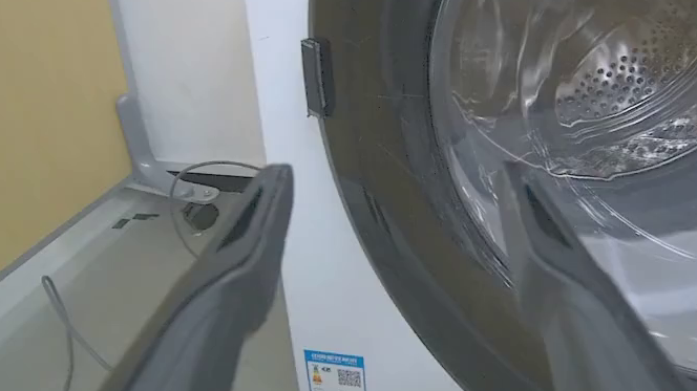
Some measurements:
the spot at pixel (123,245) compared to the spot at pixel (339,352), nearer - the spot at pixel (339,352)
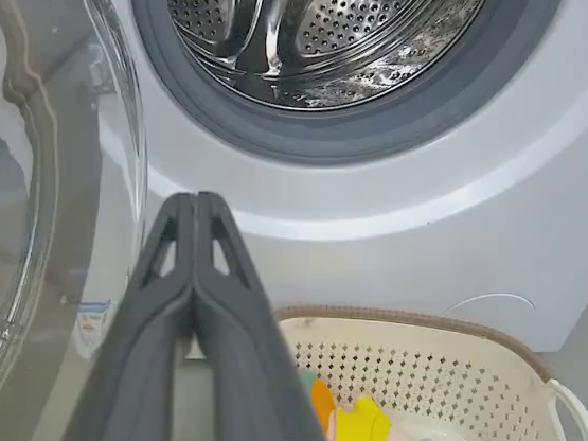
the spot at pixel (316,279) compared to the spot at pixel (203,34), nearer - the spot at pixel (316,279)
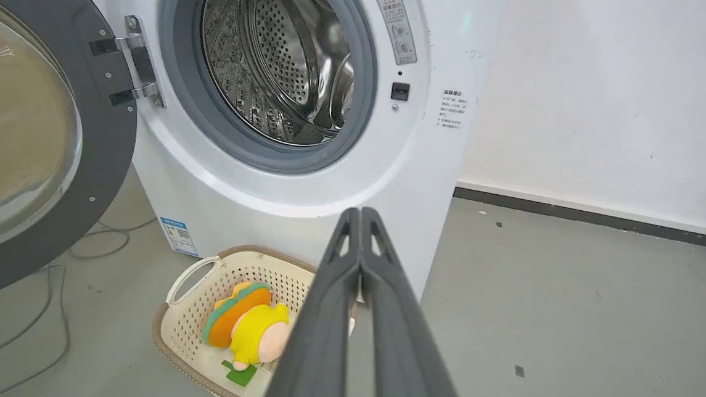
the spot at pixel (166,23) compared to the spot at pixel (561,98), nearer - the spot at pixel (166,23)
